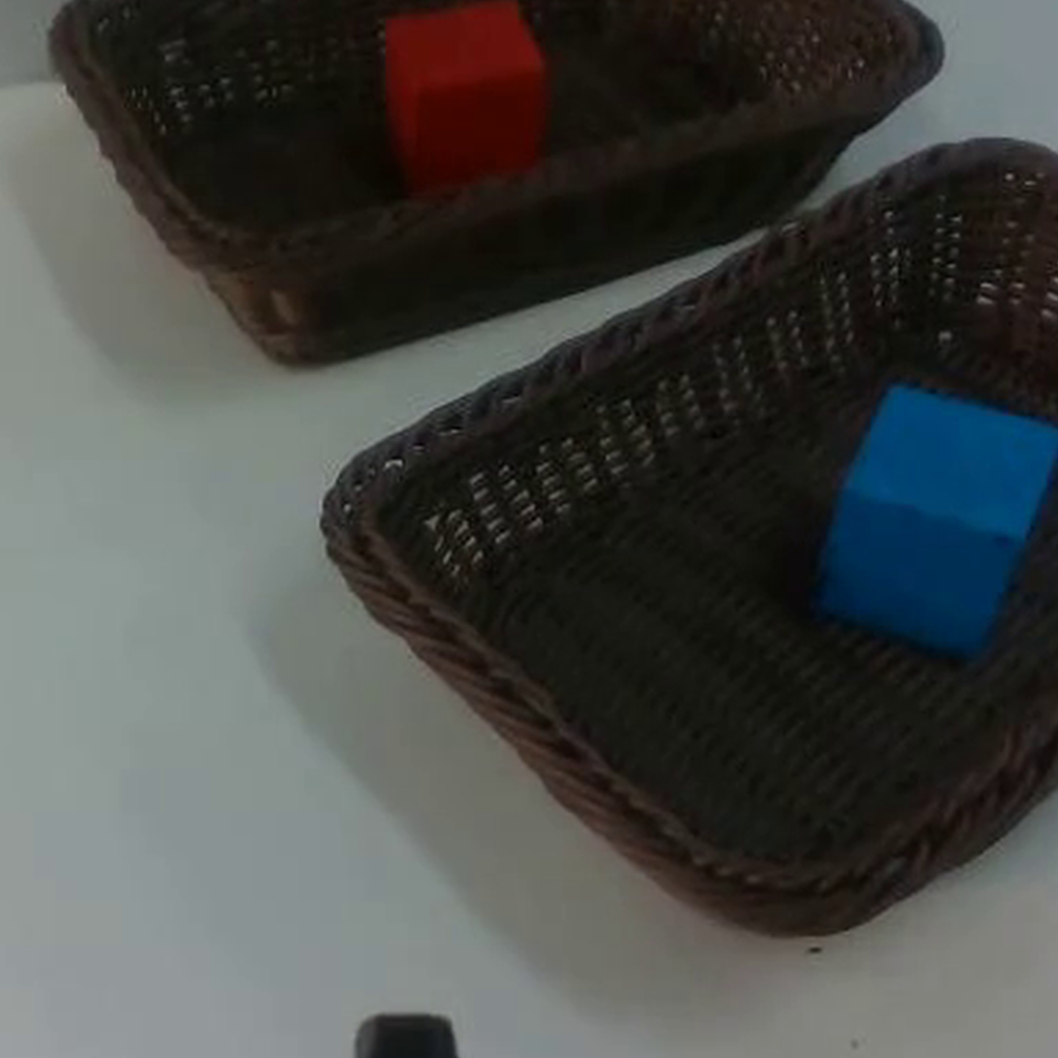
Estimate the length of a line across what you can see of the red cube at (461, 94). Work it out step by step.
Actual span ≈ 5.6 cm
Opposite edges: (390, 107), (544, 80)
Span in pixels = √((544 - 390)² + (107 - 80)²) = 156 px
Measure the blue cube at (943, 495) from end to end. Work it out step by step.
Actual span ≈ 7.0 cm
Opposite edges: (895, 638), (974, 403)
Span in pixels = √((974 - 895)² + (638 - 403)²) = 248 px
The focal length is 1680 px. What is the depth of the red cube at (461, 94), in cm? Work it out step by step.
Depth = focal length · actual span / span in pixels = 1680 · 5.6 / 156 = 60.3 cm
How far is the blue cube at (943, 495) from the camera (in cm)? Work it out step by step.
Depth = focal length · actual span / span in pixels = 1680 · 7.0 / 248 = 47.4 cm
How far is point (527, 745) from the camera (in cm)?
41.8
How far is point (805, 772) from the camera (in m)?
0.47
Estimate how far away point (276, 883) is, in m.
0.47
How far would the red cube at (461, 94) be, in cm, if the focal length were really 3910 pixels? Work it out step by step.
Depth = focal length · actual span / span in pixels = 3910 · 5.6 / 156 = 140.4 cm
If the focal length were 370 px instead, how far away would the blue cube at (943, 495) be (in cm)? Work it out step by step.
Depth = focal length · actual span / span in pixels = 370 · 7.0 / 248 = 10.4 cm
